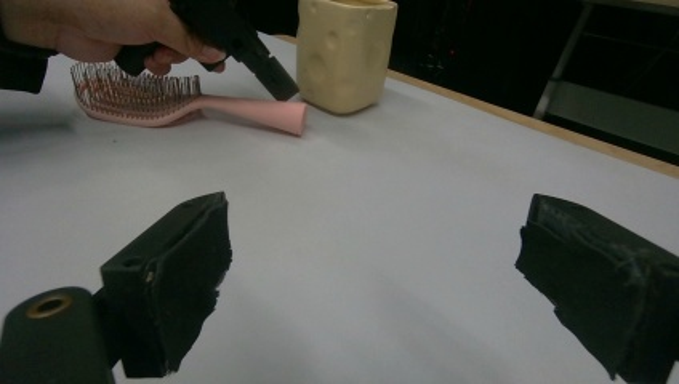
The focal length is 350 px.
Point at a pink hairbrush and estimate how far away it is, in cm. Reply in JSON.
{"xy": [148, 100], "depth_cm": 33.2}
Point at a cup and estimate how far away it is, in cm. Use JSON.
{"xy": [345, 32], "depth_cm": 32.9}
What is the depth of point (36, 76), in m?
0.268
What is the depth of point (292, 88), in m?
0.331
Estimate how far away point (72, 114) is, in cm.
32.9
